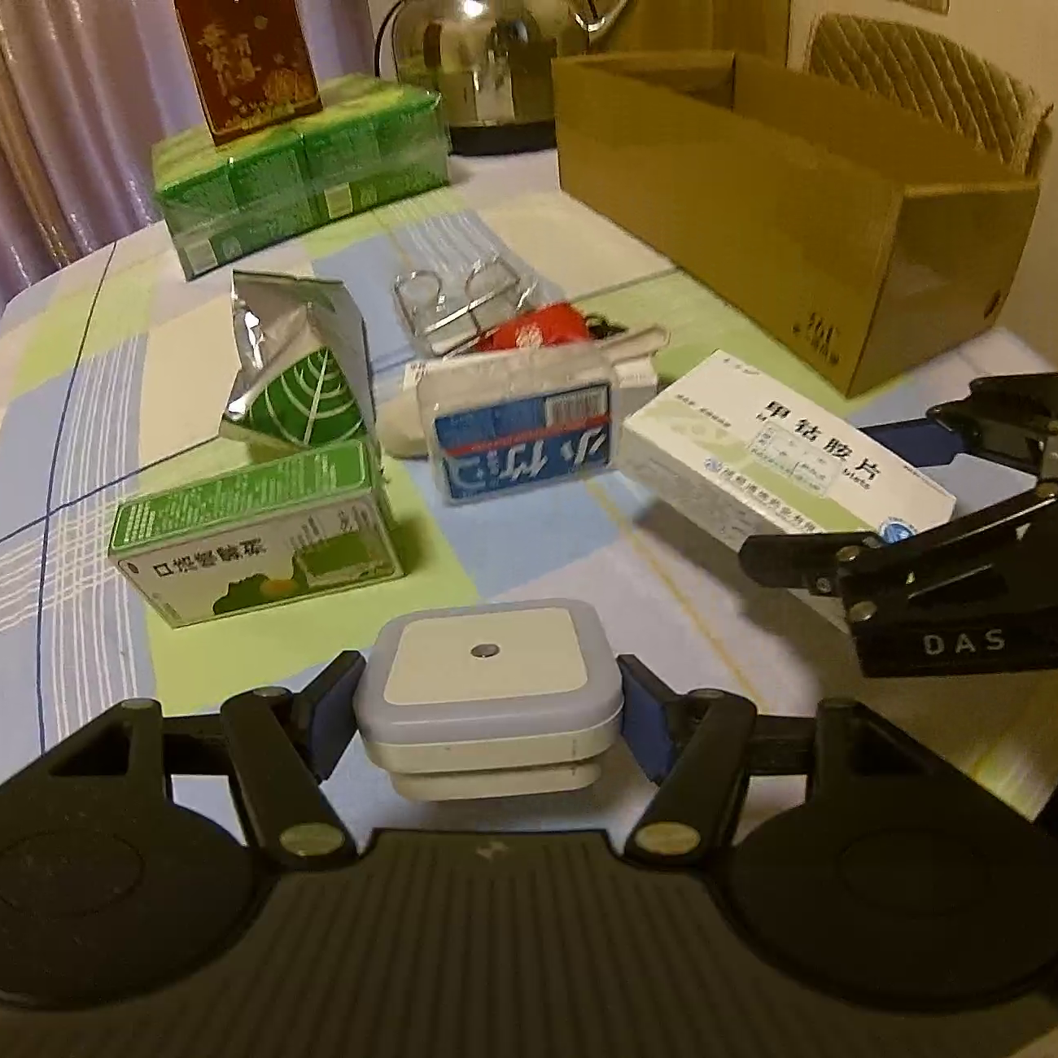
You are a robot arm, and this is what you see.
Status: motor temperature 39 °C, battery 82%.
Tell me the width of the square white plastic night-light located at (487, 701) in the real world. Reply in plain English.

My estimate is 5.5cm.

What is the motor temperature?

39 °C

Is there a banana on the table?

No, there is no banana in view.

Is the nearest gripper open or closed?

Partly open, around an object

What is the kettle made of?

It looks like shiny metal, with a dark base.

